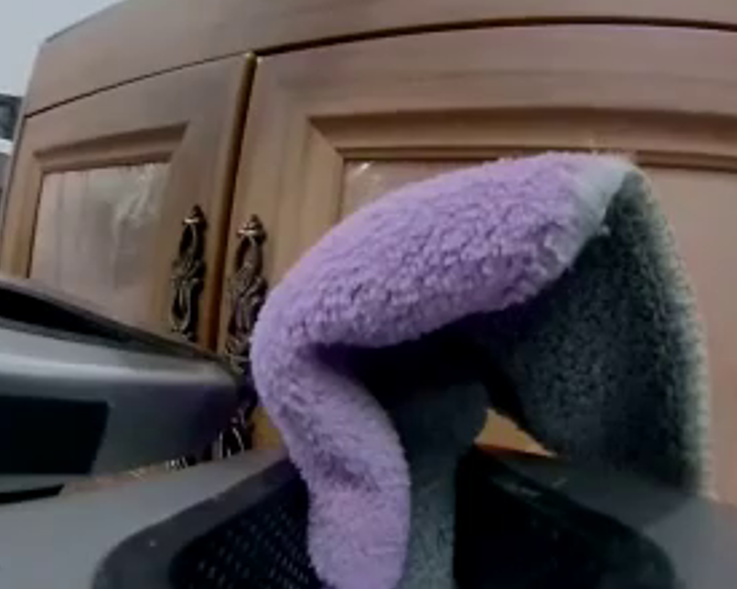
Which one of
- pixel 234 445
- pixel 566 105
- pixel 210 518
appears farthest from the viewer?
pixel 234 445

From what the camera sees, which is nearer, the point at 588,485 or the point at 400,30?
the point at 588,485

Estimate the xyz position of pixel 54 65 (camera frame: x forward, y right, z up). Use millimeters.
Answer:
(253, -260, 177)

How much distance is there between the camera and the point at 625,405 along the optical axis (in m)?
0.083

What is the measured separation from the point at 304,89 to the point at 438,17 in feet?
0.205

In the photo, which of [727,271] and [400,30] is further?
[400,30]

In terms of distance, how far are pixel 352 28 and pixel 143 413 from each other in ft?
0.518

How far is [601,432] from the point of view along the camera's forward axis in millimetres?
90

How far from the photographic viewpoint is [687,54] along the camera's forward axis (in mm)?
98

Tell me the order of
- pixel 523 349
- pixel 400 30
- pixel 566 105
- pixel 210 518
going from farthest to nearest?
pixel 400 30, pixel 566 105, pixel 523 349, pixel 210 518

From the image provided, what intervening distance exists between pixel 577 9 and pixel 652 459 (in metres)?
0.145

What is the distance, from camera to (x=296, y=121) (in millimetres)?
157

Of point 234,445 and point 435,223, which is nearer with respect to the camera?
point 435,223

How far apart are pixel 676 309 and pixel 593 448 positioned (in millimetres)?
43

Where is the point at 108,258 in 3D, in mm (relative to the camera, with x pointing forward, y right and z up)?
(217, -153, 18)

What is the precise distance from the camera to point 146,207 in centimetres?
20.3

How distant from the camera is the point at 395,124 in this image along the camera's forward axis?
142mm

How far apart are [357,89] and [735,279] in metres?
0.152

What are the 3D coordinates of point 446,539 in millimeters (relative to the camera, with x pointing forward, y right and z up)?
(98, 19, -64)

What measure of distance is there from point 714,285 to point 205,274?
195 millimetres

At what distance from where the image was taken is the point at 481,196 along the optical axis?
0.209 ft

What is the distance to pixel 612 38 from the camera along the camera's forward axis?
10.8 cm

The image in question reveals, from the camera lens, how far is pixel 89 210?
22.9 cm
